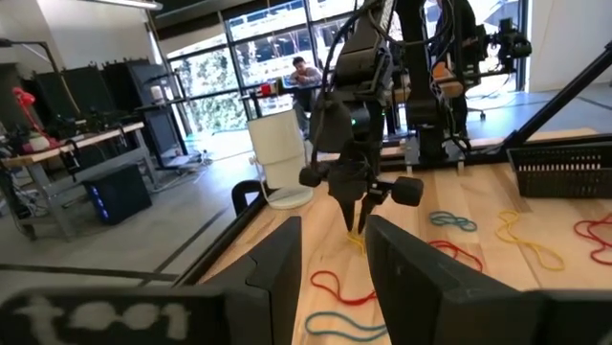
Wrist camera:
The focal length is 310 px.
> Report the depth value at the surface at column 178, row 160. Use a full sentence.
The depth of the surface at column 178, row 160 is 14.7 feet.
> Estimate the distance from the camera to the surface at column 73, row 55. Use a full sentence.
Along the camera's viewing axis, the surface at column 73, row 55 is 12.7 feet out.
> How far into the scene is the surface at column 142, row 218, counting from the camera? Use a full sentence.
The surface at column 142, row 218 lies at roughly 10.1 feet from the camera.
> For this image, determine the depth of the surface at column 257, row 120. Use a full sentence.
The photo places the surface at column 257, row 120 at a depth of 2.0 feet.
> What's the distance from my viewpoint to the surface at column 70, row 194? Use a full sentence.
The distance from the camera to the surface at column 70, row 194 is 9.5 feet.
